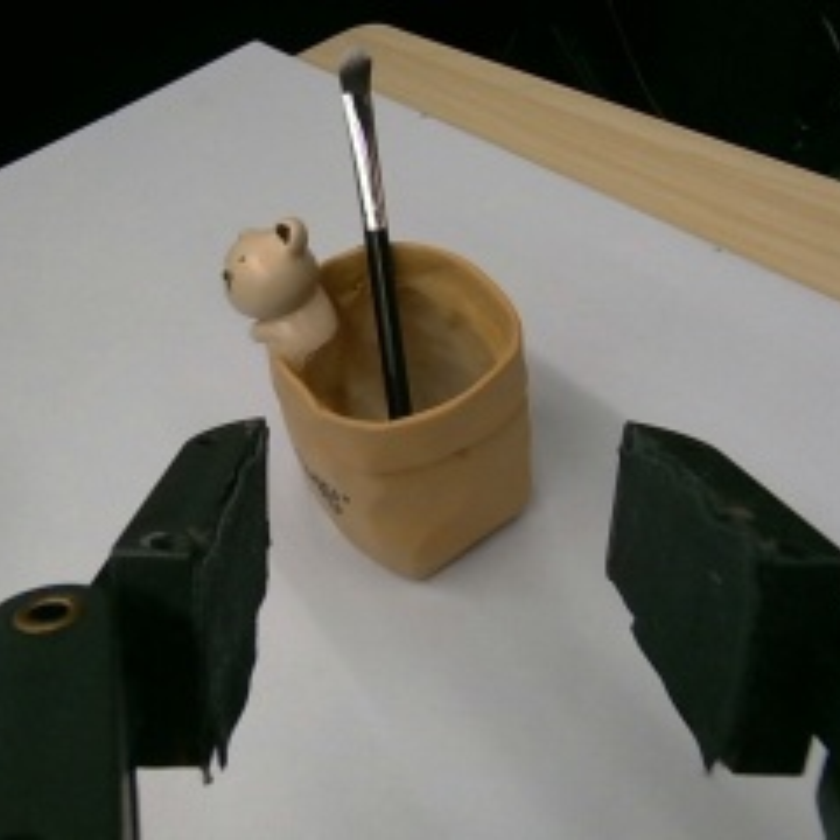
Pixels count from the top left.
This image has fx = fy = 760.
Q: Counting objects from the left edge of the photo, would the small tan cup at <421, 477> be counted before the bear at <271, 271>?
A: No
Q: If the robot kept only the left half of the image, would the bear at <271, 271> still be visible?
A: Yes
